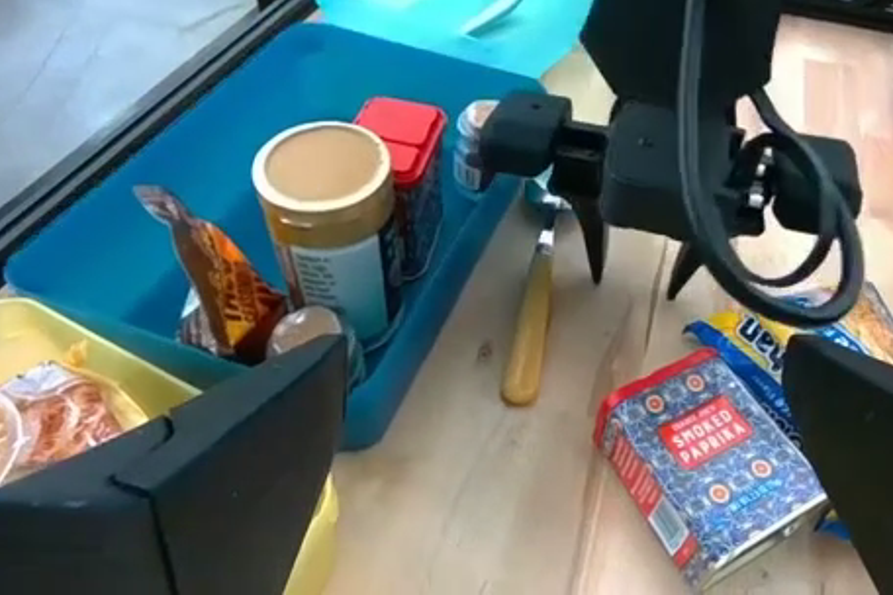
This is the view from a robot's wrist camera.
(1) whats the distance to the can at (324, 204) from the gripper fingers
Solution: Approximately 6.9 inches.
